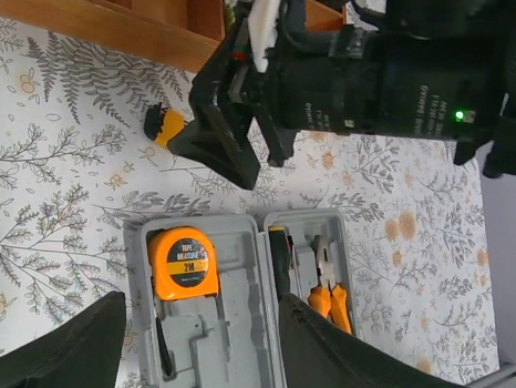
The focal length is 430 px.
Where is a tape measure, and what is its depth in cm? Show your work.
Pixel: (182, 253)
Endpoints: (177, 227), (188, 297)
Span in pixels = sqrt((188 - 177)**2 + (297 - 227)**2) = 71 px
True span ~ 5.7 cm
Depth = focal length * true span / span in pixels = 430 * 5.7 / 71 = 34.5 cm
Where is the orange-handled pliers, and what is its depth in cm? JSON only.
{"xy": [327, 297], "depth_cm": 44.5}
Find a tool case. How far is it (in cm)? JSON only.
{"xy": [222, 338], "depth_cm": 38.2}
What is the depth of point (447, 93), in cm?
20.7
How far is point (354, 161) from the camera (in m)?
0.54
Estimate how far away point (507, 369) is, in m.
0.73
